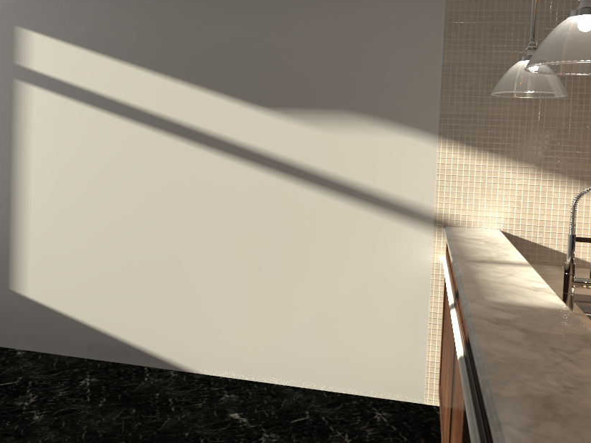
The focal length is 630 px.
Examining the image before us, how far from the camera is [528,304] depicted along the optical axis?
2.01 meters

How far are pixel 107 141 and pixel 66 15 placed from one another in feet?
3.01

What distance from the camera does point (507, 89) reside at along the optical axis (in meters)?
2.70

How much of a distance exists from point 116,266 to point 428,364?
83.5 inches

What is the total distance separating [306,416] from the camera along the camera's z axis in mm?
3707

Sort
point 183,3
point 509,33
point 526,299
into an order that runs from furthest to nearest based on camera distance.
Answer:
point 183,3
point 509,33
point 526,299

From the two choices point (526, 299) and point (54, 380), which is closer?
point (526, 299)

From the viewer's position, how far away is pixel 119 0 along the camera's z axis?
4068mm

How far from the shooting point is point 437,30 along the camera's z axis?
370 cm

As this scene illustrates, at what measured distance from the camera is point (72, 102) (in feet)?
13.8

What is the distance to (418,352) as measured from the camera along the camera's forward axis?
3.95 m

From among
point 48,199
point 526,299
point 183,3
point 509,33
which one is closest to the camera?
point 526,299

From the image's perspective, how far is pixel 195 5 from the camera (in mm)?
3973

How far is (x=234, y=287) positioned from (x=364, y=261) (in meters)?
0.87

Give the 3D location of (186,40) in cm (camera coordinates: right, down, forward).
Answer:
(-71, -118, 401)

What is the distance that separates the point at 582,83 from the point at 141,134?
8.91 ft

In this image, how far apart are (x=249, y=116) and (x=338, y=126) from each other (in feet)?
1.88

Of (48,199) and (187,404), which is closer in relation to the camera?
(187,404)

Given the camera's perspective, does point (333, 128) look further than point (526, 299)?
Yes

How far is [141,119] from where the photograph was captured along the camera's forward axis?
414 centimetres

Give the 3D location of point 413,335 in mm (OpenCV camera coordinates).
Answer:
(714, 687, 3943)

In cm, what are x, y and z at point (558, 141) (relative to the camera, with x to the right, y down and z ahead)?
(150, -46, 364)

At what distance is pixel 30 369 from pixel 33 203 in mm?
1117
